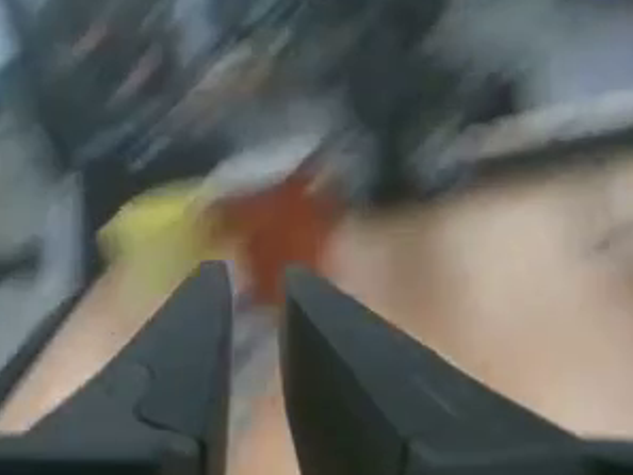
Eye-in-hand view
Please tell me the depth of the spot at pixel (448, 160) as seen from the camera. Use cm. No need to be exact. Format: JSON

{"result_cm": 78}

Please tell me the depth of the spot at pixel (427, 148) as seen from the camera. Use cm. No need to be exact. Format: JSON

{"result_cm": 76}

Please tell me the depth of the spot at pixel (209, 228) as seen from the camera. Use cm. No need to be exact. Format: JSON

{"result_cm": 56}

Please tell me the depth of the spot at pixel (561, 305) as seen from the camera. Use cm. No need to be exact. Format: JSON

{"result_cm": 51}

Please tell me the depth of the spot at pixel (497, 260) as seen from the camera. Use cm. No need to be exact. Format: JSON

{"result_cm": 60}

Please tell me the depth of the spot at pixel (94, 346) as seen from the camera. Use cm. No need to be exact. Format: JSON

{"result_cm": 61}

